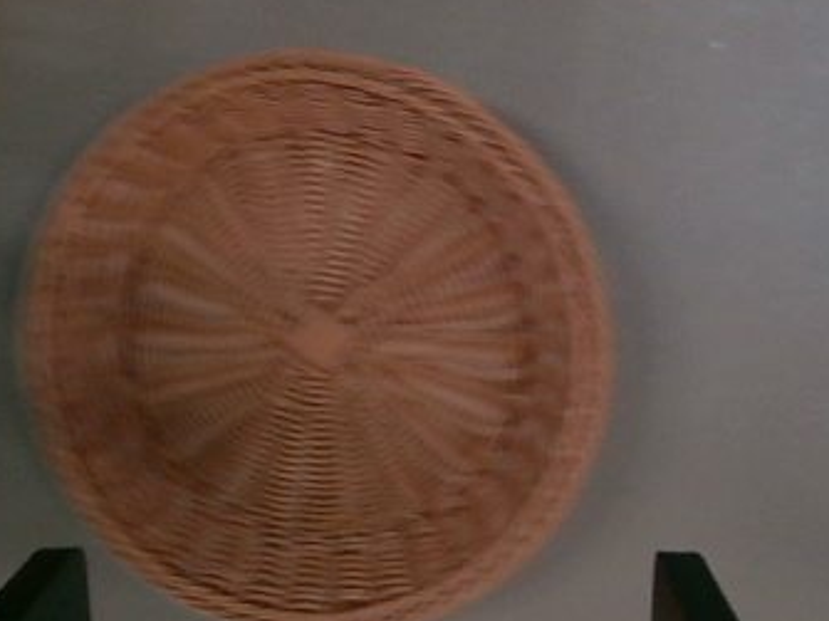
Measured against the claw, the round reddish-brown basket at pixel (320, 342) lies left.
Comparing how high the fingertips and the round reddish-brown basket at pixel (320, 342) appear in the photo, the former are lower.
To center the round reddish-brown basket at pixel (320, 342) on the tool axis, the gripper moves 5.5cm left and 5.2cm down.
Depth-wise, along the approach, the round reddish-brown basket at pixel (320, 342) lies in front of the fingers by 35.0cm.
